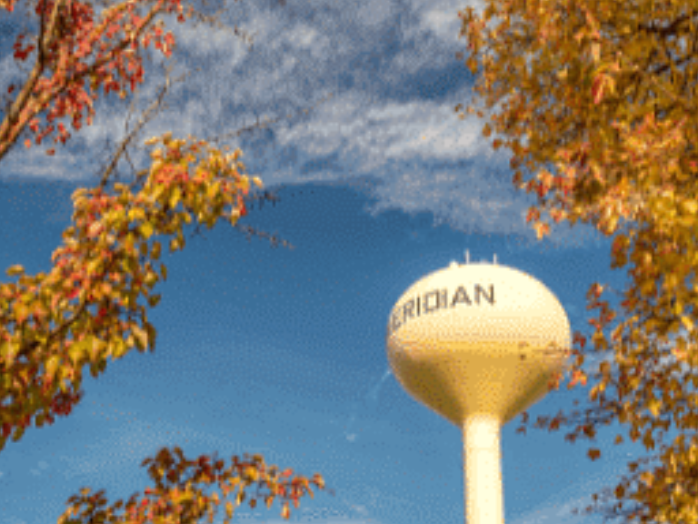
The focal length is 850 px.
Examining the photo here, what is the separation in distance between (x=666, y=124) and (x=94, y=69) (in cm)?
344

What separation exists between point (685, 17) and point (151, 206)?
3.81 m

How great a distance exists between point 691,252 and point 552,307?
2989 centimetres

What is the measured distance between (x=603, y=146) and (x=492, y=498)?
27.8 metres

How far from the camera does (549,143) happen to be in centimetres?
671

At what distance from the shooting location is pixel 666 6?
5.60 meters

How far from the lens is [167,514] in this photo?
4.33 m

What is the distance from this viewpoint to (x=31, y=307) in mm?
3844

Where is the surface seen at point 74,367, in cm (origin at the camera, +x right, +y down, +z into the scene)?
(-118, 45, 392)

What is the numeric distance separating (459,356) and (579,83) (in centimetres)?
2640

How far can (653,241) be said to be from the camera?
504cm

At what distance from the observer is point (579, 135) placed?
21.3ft

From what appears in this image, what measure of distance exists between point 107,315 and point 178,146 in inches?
34.1

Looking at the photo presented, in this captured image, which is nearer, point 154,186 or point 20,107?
point 154,186

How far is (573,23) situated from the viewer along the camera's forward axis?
5.62 m

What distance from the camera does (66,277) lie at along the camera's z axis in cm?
399

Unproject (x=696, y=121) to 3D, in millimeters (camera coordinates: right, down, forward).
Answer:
(2135, -862, 4977)

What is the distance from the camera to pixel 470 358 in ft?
104

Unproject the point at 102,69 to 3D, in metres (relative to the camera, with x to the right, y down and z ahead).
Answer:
(-1.45, -1.17, 5.24)
